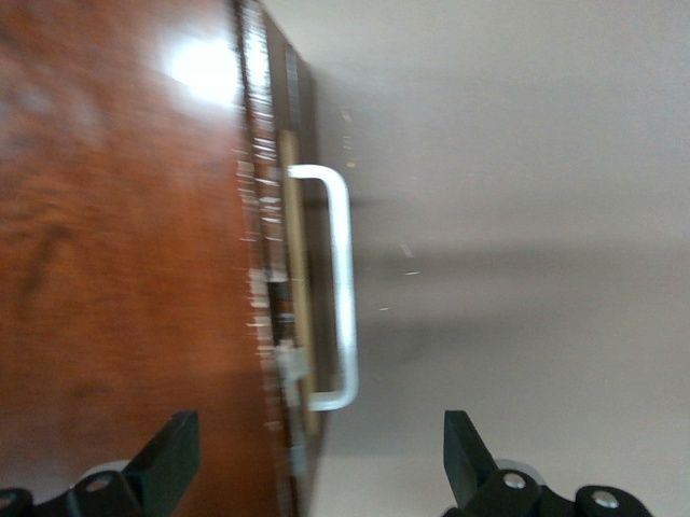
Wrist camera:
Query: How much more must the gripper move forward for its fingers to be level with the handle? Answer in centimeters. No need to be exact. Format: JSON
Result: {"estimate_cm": 11}
